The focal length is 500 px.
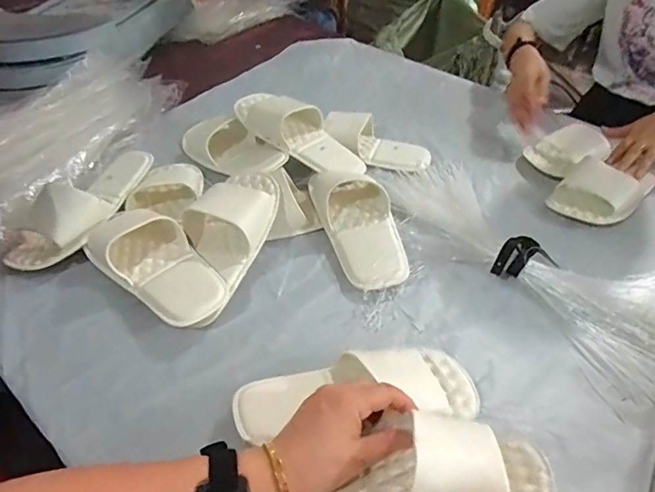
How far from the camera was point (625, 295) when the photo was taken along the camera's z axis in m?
0.576

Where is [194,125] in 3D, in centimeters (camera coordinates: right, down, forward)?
(-23.1, -21.1, 86.5)

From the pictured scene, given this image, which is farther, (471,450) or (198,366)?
(198,366)

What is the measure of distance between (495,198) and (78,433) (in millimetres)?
619

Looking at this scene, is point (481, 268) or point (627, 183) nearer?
point (481, 268)

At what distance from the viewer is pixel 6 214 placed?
2.111 ft

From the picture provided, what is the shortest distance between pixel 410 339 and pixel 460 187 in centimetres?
30.4

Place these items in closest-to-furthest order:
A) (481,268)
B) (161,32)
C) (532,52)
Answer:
(481,268) < (532,52) < (161,32)

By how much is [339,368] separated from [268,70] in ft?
2.511

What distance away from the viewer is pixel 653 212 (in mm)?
735

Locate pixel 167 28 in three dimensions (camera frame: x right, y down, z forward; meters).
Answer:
(-0.369, -0.501, 1.142)

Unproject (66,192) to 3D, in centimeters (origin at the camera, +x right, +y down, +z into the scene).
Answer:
(-32.8, -6.7, 62.4)

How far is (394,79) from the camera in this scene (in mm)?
1073

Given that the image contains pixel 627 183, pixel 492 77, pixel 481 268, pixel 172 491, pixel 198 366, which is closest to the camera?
pixel 172 491

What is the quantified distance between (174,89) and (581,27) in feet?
2.672

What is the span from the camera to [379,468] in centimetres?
41.3

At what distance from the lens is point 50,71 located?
0.865m

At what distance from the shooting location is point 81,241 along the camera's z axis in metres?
0.620

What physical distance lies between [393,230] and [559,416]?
28.6cm

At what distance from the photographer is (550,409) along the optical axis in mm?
497

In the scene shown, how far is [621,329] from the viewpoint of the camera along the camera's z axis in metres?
0.563

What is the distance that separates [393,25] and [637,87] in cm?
73.6

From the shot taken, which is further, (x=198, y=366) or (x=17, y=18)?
(x=17, y=18)
